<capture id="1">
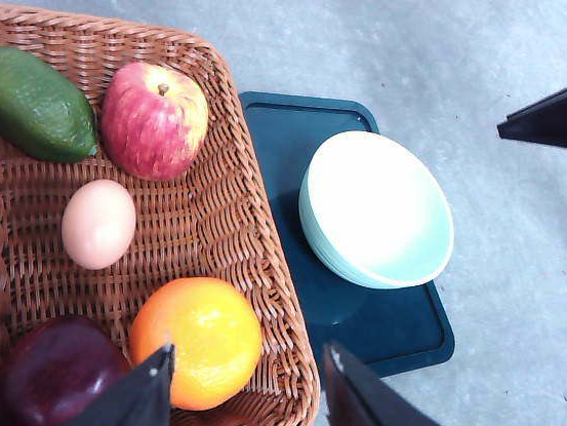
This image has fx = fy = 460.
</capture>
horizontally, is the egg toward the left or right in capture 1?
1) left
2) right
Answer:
1
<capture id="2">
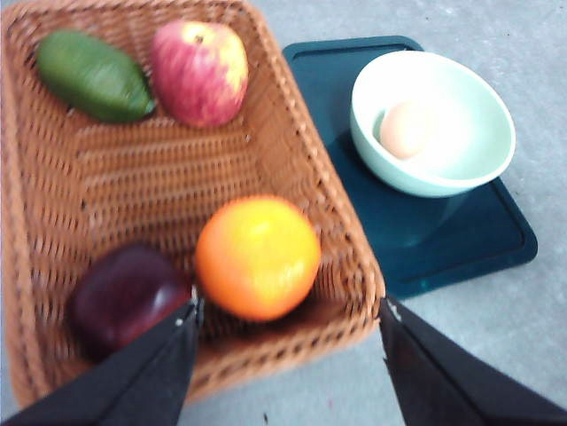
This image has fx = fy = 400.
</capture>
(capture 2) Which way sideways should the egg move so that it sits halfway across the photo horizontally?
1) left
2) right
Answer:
1
